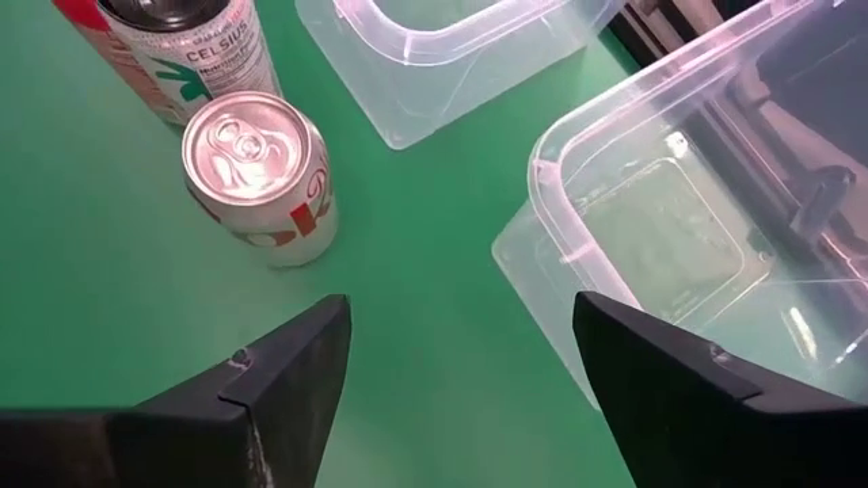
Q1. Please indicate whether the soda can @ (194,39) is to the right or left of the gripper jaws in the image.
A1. Left

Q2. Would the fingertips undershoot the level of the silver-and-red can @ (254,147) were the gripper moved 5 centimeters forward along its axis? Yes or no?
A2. Yes

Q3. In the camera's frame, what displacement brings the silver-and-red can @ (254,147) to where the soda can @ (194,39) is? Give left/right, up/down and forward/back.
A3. 1.6 centimeters left, then 3.8 centimeters up, then 2.1 centimeters back

